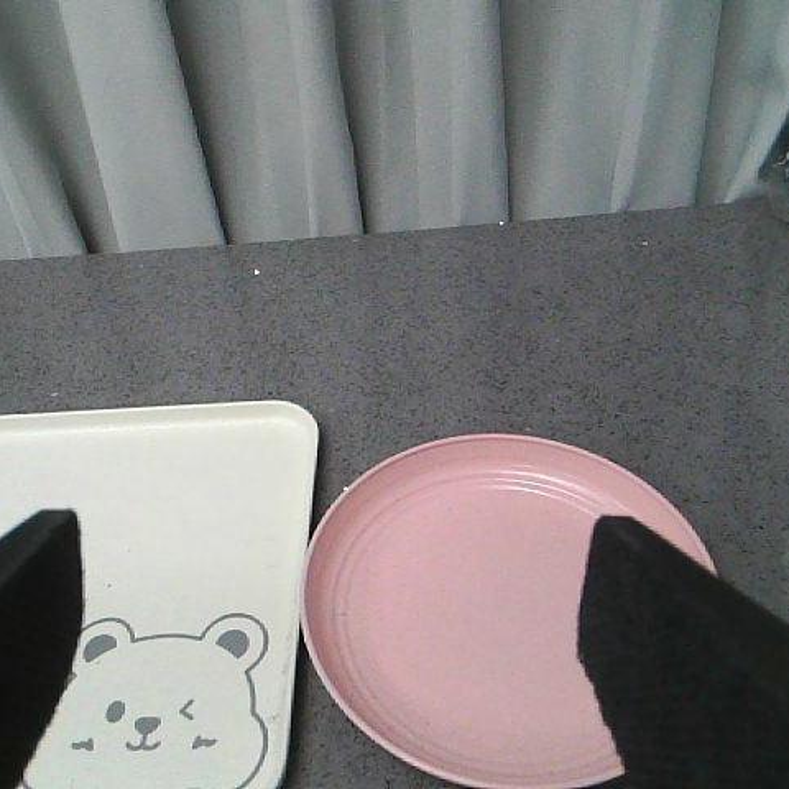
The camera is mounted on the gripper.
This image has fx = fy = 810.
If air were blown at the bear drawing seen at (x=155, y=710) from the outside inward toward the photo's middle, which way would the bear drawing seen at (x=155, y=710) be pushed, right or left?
Right
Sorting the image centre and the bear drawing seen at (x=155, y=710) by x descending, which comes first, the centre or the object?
The centre
